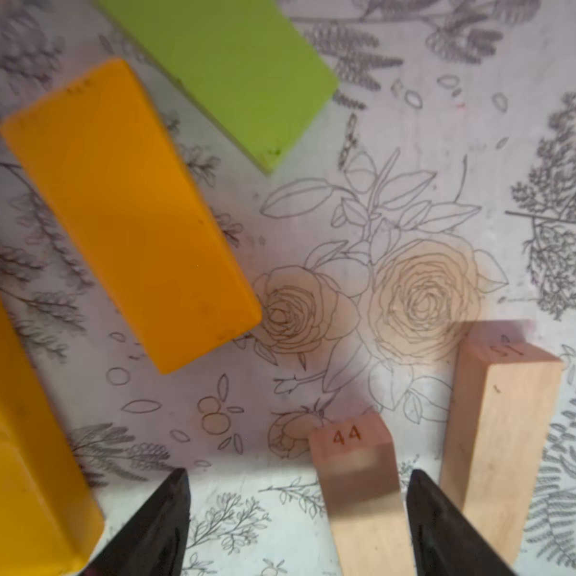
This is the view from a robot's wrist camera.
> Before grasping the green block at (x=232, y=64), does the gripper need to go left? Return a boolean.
true
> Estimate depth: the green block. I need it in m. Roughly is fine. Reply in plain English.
The distance from the camera to the green block is 0.07 meters.
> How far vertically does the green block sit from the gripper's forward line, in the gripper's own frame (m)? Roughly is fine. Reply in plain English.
On the wrist cam picture, the green block is away from where the fingers aim, vertically, by 0.10 meters up.
